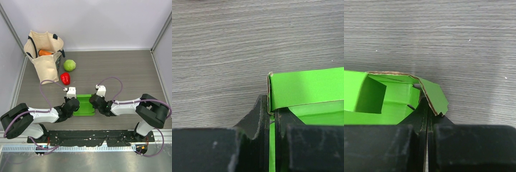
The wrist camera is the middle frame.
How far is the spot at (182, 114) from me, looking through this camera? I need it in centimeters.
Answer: Roughly 18.4 cm
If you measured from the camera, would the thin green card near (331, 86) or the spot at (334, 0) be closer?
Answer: The thin green card near (331, 86)
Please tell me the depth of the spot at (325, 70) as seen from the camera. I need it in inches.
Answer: Roughly 4.1 in
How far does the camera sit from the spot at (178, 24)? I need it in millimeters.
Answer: Roughly 204 mm
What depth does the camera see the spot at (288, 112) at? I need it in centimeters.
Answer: Roughly 10.3 cm
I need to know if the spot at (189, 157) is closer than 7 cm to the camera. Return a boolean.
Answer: True
